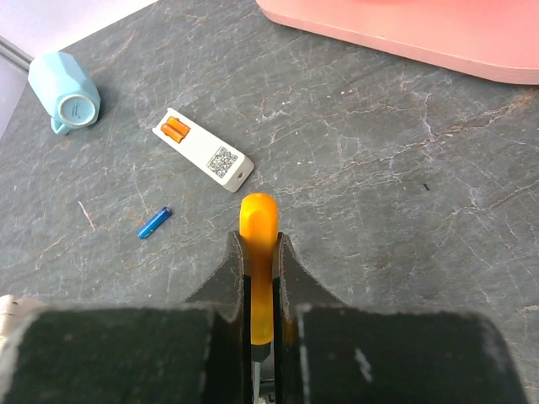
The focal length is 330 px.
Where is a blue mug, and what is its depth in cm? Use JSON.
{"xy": [62, 84], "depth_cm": 44.4}
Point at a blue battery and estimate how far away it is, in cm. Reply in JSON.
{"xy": [165, 212], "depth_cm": 34.0}
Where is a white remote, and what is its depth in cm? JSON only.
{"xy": [216, 157], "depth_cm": 31.5}
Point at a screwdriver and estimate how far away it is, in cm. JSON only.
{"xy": [258, 219], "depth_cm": 12.9}
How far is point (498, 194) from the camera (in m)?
0.211
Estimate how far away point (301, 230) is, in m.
0.268
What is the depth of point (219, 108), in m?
0.372
